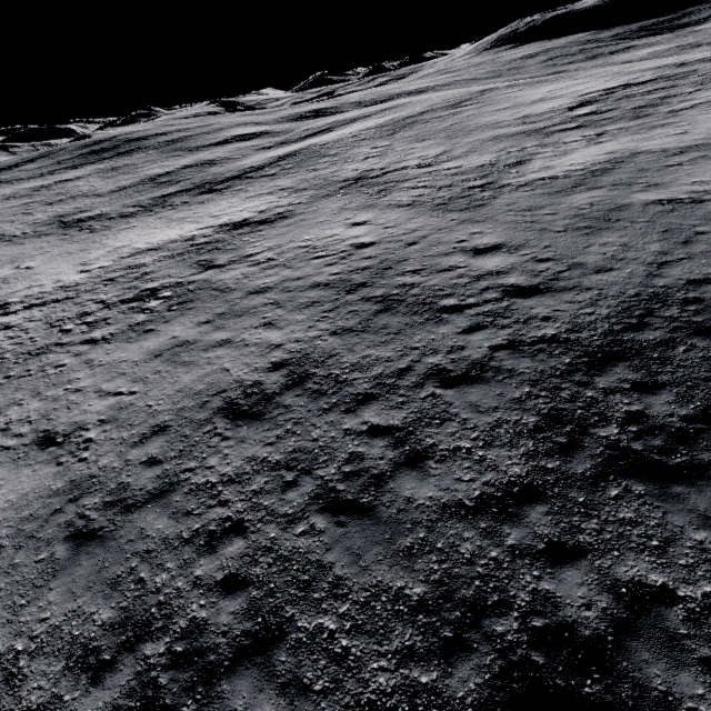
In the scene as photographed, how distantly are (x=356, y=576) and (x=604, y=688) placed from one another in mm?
3701

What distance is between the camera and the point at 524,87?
40875 millimetres

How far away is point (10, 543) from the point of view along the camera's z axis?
26.6 ft

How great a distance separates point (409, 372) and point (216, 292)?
35.7ft

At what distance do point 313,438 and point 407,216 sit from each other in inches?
522

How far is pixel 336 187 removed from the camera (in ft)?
85.0

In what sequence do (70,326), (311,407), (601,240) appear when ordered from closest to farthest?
(311,407) < (601,240) < (70,326)

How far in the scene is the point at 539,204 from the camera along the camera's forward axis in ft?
48.4

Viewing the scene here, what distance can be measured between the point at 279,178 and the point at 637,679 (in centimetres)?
3684

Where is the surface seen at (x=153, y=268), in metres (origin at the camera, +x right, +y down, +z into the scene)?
(-12.09, -5.23, 21.31)

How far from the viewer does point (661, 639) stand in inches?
194

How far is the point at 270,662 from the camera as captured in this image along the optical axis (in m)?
5.65

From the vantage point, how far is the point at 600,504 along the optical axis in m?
6.25

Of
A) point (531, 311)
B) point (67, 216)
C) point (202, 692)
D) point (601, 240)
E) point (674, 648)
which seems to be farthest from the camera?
point (67, 216)

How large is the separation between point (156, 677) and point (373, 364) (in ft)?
24.8

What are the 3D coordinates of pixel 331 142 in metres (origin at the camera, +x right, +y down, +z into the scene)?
(-2.66, -23.73, 39.66)

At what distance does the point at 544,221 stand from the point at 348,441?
11543 millimetres

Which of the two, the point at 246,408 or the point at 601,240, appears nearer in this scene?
the point at 246,408

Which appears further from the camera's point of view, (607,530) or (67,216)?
(67,216)

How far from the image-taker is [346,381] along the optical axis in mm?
9789

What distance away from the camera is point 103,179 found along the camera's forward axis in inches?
2181

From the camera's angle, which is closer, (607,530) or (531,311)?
(607,530)

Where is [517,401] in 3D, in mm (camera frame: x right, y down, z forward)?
(3691, 1053, 8117)
